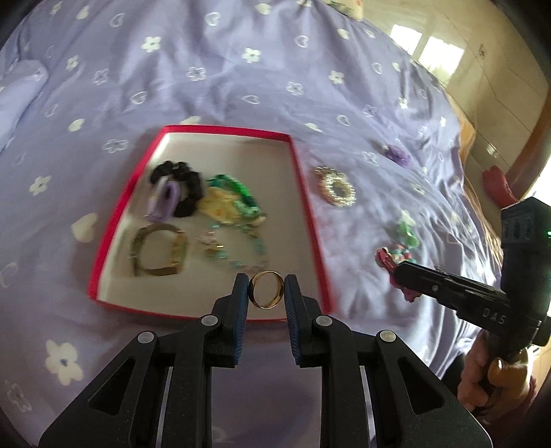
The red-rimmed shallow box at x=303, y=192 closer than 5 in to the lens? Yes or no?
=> no
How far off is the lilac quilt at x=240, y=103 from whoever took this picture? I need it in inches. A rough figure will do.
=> 15 in from the camera.
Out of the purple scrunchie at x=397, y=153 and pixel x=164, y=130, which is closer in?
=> Pixel x=164, y=130 is nearer the lens.
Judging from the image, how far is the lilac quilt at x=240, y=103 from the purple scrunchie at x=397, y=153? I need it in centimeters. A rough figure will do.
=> Around 39 cm.
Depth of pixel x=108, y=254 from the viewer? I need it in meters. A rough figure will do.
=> That's 0.16 m.
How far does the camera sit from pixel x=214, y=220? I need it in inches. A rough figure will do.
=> Around 9 in.
